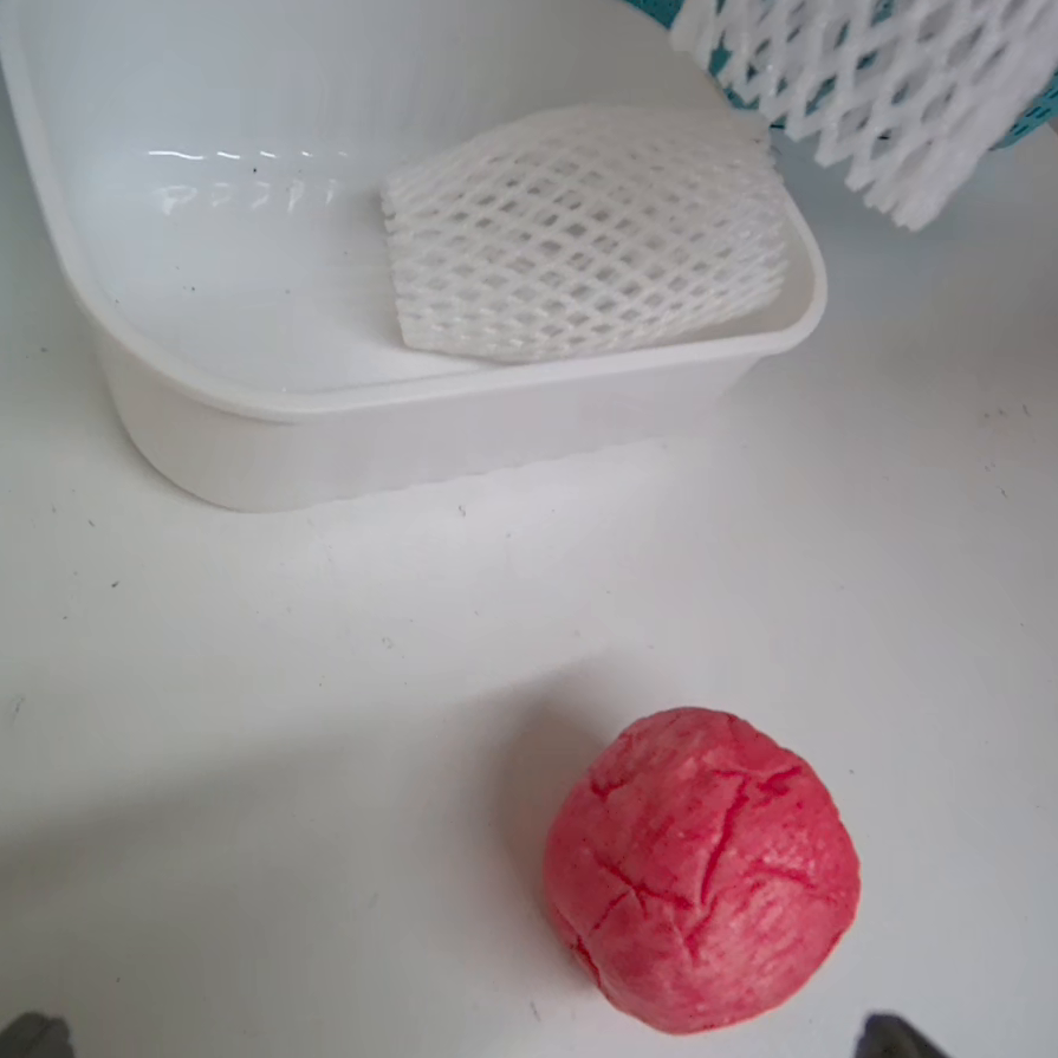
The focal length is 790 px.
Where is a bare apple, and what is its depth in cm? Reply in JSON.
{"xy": [699, 868], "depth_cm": 17.4}
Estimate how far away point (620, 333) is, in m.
0.26
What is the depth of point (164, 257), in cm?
25.9
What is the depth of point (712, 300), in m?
0.26
